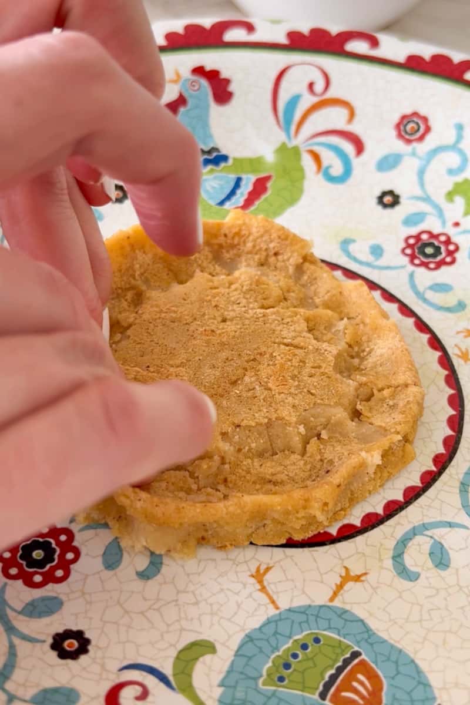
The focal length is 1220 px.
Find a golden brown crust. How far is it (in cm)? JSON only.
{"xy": [261, 386], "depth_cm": 31.5}
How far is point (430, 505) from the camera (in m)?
0.313
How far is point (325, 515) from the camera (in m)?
0.303
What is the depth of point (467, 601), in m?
0.296
